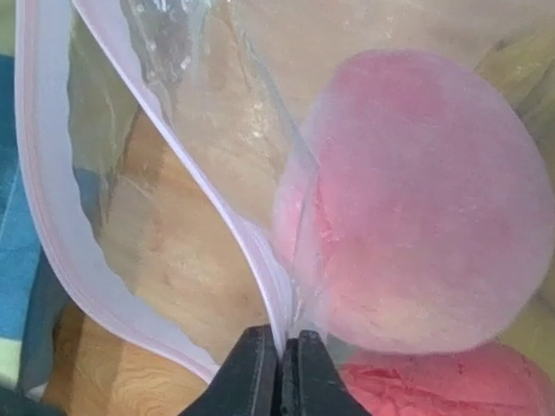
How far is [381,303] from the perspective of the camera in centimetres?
15.8

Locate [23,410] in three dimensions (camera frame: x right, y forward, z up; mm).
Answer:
(-64, 191, -51)

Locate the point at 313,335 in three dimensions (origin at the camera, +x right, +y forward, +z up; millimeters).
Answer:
(7, 143, -24)

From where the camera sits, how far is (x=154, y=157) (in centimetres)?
47.0

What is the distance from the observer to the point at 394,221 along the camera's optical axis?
0.162 meters

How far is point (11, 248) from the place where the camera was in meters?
0.437

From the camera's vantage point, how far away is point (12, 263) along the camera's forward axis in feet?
1.440

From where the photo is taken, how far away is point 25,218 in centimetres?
43.2

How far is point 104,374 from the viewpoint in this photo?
52.0 cm

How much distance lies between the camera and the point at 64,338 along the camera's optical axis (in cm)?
53.9

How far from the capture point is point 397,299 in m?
0.158
